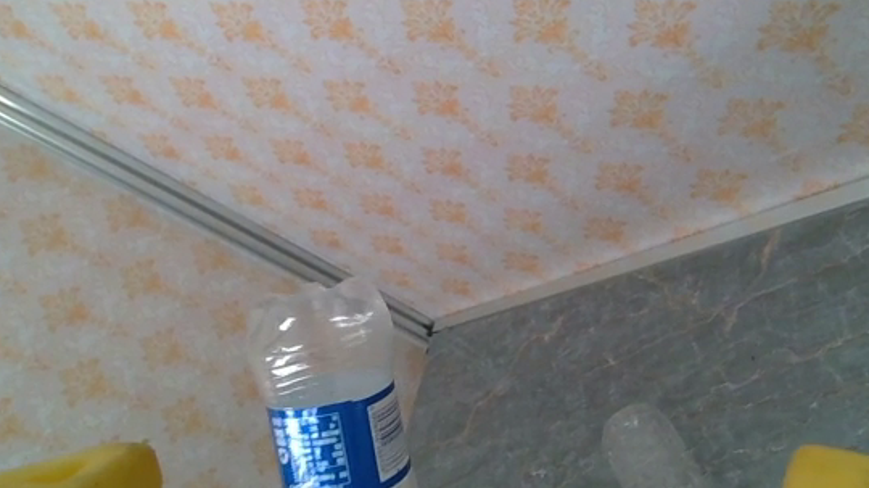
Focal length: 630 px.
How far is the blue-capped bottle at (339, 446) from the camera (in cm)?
26.2
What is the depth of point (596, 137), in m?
0.60
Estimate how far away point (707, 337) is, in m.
0.58
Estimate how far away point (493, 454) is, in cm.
73.1
